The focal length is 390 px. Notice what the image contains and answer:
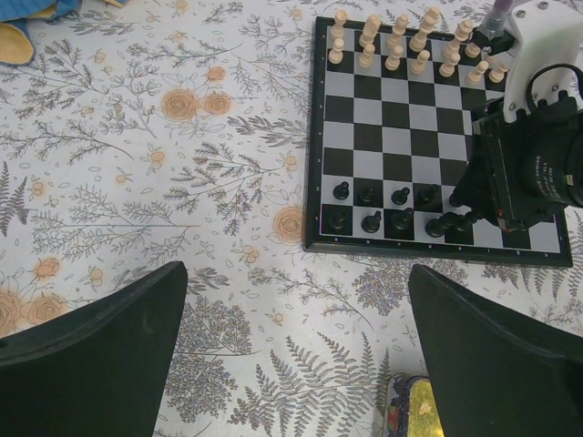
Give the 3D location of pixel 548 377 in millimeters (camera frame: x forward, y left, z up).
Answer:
(64, -44, -27)

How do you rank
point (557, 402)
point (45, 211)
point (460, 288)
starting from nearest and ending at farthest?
point (557, 402) < point (460, 288) < point (45, 211)

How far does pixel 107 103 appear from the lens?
425 mm

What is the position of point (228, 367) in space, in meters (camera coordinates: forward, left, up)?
(0.354, 0.057, -0.135)

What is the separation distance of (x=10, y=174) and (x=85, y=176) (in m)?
0.07

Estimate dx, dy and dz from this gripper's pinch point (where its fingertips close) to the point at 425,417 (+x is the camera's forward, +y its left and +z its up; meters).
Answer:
(0.153, -0.103, -0.137)

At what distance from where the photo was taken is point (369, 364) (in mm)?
364

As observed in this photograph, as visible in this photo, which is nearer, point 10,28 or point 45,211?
point 45,211

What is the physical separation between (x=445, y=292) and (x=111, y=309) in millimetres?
90

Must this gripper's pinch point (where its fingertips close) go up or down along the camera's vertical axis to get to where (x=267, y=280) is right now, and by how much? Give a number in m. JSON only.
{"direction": "down", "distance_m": 0.040}

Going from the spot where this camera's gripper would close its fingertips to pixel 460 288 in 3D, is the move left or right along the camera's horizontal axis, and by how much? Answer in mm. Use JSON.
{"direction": "right", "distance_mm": 46}

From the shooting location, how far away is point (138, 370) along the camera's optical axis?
10.6 centimetres

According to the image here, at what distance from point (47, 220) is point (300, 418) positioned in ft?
0.99

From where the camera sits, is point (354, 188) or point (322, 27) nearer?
point (354, 188)

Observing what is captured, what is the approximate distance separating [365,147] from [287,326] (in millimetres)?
202

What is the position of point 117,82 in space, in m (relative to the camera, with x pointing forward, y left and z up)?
(0.434, 0.190, 0.149)

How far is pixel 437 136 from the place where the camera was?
427 mm

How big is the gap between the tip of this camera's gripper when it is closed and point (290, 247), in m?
0.24

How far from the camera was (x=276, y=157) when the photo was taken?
16.59 inches

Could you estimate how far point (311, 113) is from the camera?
44.1cm

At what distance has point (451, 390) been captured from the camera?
0.349 ft

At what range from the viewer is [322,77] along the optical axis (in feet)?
1.44

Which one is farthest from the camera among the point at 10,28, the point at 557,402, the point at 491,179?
the point at 10,28

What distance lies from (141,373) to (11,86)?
0.44 meters

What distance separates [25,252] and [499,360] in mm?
412

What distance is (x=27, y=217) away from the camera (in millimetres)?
381
